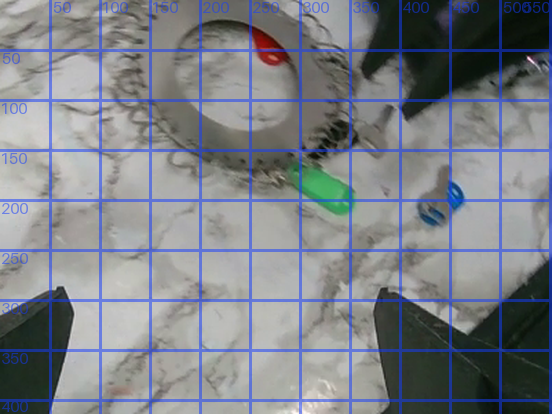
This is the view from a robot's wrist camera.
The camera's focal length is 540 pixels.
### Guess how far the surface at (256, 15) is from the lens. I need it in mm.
384

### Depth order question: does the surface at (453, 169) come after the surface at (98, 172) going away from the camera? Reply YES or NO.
YES

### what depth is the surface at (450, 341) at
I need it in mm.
106

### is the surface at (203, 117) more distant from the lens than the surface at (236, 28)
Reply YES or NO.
NO

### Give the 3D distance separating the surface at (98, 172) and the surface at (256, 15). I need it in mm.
167

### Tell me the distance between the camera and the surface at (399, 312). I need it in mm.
131

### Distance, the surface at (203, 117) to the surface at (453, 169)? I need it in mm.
198

